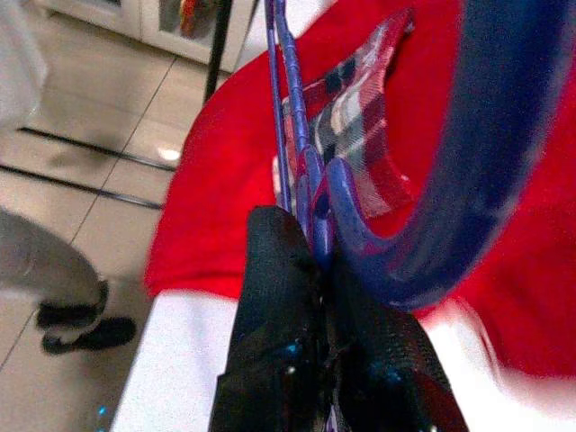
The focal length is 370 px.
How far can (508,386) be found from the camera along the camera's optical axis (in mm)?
233

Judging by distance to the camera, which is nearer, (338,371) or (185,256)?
(338,371)

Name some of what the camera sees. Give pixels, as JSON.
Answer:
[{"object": "blue hanger", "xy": [467, 171]}]

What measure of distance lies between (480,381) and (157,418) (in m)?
0.191

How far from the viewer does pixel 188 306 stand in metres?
0.203

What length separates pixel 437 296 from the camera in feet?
0.191

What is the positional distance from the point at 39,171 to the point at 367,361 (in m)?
1.091

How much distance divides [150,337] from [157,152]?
0.963m

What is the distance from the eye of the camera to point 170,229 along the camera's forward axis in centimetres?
22.6

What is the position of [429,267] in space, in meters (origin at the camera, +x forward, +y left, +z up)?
(0.057, -0.022, -0.008)

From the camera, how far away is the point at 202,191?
23.5cm

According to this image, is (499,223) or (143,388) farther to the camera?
(143,388)

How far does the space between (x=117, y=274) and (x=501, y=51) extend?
926 millimetres

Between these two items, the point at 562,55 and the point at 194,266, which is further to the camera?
the point at 194,266

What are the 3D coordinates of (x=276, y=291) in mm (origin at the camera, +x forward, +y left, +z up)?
(64, 2, -14)

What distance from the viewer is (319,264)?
0.280 feet

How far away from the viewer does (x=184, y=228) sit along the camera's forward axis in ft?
0.734

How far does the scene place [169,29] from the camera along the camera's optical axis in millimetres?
1254
